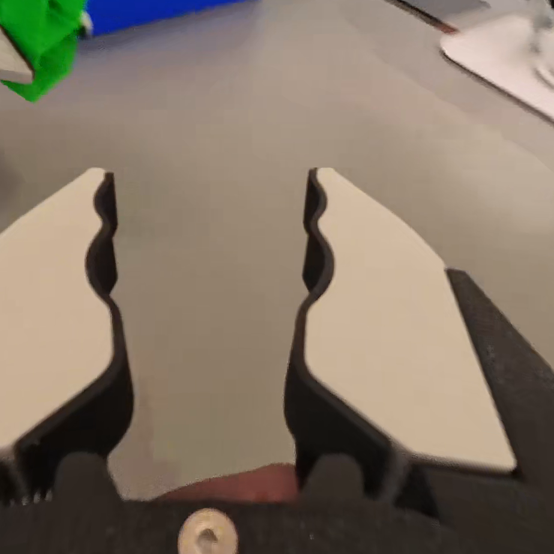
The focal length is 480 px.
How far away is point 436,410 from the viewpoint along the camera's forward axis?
0.07 meters

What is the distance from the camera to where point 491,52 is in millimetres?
490

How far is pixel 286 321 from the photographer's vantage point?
269 millimetres

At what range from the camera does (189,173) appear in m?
0.32

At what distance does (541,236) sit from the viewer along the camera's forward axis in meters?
0.34

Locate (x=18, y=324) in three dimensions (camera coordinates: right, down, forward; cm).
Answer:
(-4.3, 0.7, 7.6)

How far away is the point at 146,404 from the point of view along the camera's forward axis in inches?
9.02

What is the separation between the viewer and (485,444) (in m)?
0.07

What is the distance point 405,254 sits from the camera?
0.324 feet

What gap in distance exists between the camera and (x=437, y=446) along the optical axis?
0.07 m
